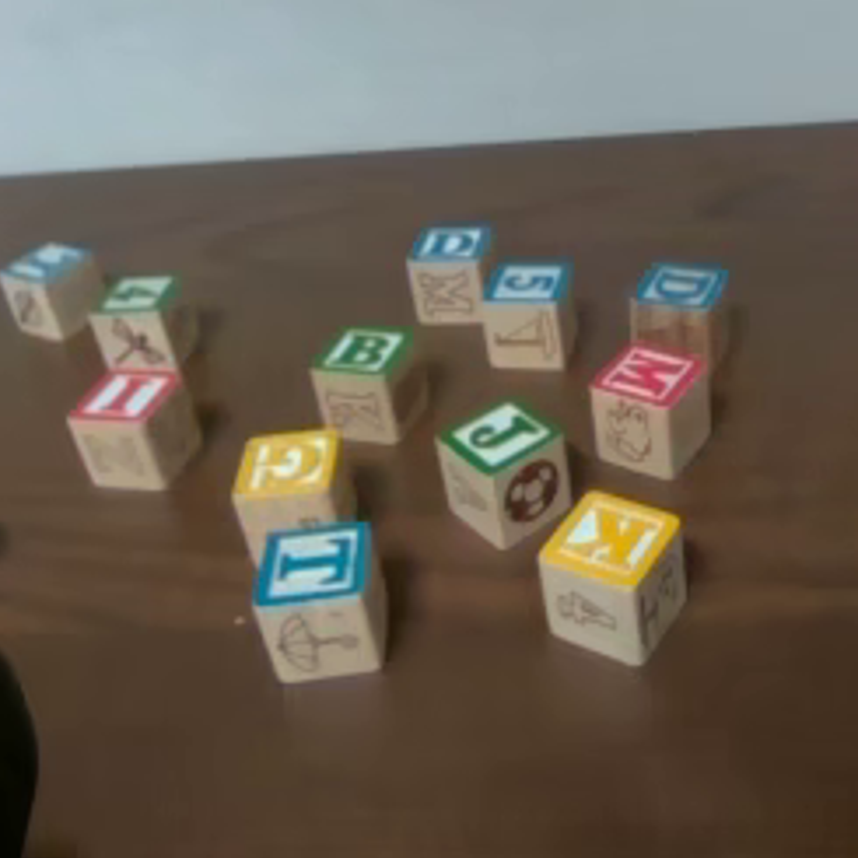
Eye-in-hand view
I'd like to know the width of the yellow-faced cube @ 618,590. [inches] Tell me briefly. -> The estimated width of the yellow-faced cube @ 618,590 is 1.7 inches.
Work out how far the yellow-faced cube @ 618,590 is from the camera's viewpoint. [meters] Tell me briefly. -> From the lens, the yellow-faced cube @ 618,590 is about 0.297 meters away.
